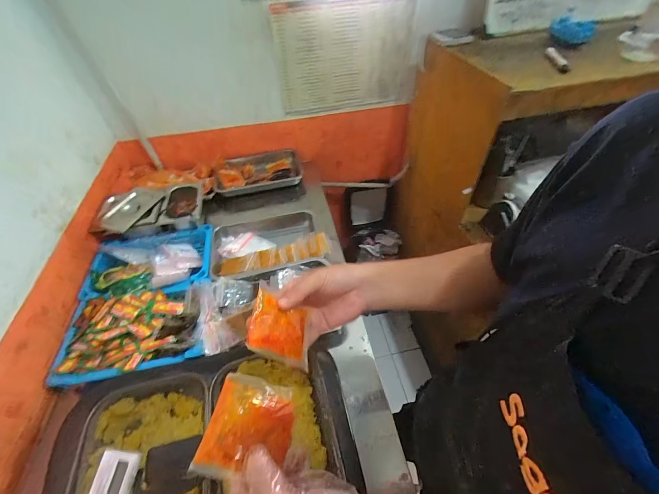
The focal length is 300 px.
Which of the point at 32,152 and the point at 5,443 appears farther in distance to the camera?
the point at 32,152

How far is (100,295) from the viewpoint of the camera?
0.708m

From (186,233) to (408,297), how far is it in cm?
68.8

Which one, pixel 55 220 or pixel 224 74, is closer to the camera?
pixel 55 220

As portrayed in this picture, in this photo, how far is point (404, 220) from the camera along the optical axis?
1412 mm

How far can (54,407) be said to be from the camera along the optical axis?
2.049ft

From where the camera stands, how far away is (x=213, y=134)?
1037mm

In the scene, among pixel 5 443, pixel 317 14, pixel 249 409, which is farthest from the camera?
pixel 317 14

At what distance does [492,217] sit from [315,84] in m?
0.729

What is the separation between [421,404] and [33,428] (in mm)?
734

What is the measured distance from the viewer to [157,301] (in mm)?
700

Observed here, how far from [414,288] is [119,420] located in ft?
1.895

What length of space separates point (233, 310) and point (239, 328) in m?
0.052

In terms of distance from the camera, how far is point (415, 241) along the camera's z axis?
57.80 inches

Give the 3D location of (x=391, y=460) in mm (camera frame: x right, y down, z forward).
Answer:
(108, 373, 522)

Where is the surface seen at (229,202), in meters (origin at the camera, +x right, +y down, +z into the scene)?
(-0.345, -0.152, 1.026)

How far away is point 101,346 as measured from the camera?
2.020ft

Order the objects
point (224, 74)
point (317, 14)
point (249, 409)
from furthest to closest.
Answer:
1. point (224, 74)
2. point (317, 14)
3. point (249, 409)

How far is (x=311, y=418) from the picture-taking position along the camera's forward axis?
1.781 feet

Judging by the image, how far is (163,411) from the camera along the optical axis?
22.20 inches

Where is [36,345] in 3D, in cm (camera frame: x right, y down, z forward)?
(-58.5, 19.7, 59.8)

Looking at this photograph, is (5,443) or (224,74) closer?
(5,443)

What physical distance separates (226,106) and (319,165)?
52.5cm
